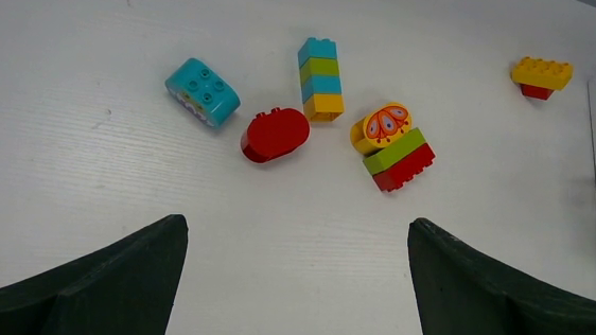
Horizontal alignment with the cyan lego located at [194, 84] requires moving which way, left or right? left
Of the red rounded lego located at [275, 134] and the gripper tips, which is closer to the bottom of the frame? the gripper tips
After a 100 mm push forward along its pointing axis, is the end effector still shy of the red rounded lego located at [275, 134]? yes
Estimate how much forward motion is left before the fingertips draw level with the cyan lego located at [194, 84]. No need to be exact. 210 mm
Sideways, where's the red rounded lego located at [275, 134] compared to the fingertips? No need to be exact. 27 mm to the left
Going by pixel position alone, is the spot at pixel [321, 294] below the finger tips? yes
